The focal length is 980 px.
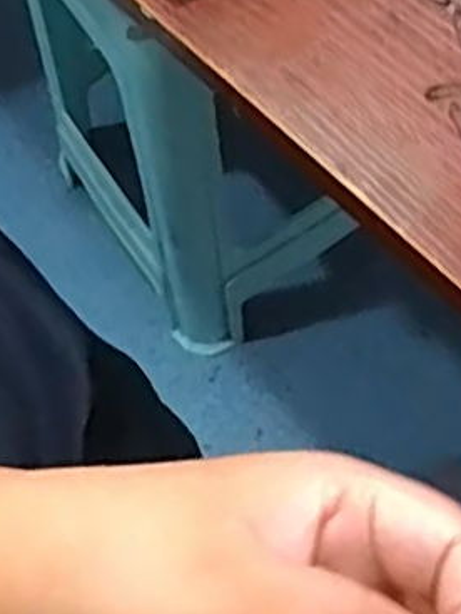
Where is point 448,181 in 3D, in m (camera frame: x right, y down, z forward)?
(0.065, -0.038, 0.289)

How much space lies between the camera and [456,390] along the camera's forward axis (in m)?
1.032

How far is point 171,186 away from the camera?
0.857m

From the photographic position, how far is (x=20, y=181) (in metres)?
1.206

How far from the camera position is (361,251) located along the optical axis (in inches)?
50.21

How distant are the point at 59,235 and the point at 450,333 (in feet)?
1.570

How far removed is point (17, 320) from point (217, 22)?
17.0 centimetres

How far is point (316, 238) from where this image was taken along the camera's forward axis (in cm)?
98.6

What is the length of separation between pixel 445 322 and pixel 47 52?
500 mm

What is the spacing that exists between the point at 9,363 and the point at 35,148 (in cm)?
84.0

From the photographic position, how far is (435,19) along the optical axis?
319mm

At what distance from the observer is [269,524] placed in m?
0.224

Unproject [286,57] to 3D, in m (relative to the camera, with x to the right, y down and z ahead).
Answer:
(0.019, -0.083, 0.319)

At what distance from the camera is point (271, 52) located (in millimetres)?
320

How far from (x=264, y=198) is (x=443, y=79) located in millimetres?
583

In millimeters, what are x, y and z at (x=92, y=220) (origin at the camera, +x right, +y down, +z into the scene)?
(-165, -105, 1171)

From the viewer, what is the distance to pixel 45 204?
1.199m

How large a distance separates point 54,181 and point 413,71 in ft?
3.062
